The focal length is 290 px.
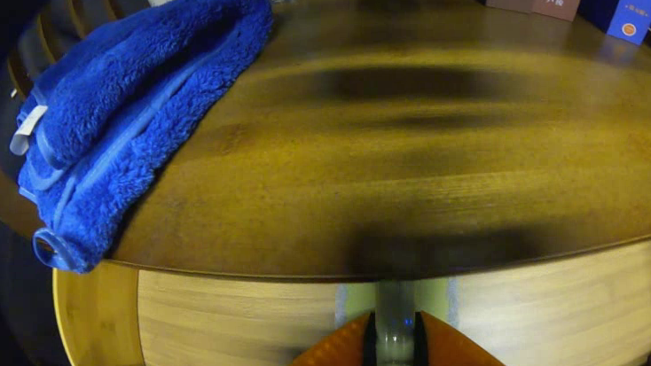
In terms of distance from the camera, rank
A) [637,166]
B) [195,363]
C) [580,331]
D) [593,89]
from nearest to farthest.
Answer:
[637,166] → [593,89] → [580,331] → [195,363]

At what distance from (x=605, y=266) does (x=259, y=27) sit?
0.30 m

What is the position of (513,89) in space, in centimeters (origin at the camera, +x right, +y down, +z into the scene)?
(7.5, -4.7, 9.7)

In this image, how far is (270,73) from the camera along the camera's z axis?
142mm

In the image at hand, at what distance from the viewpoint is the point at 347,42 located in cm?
14.3

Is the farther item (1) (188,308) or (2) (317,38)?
(1) (188,308)

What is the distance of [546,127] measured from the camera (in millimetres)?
84

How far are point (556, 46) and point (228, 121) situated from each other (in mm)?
186

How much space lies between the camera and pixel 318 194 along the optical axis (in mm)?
92

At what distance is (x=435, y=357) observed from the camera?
79 millimetres

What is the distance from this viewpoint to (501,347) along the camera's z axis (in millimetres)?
132

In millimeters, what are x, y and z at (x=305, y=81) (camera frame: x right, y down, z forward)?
(-12, -55, 130)

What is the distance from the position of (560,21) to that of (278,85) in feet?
0.68

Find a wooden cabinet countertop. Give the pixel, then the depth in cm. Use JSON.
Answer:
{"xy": [445, 160], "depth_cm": 8.6}

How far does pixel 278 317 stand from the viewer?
0.603 feet

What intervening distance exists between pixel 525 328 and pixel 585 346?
59mm

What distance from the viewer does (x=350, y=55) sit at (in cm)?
13.4

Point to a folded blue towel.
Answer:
[135,108]

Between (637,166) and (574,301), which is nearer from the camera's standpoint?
(637,166)
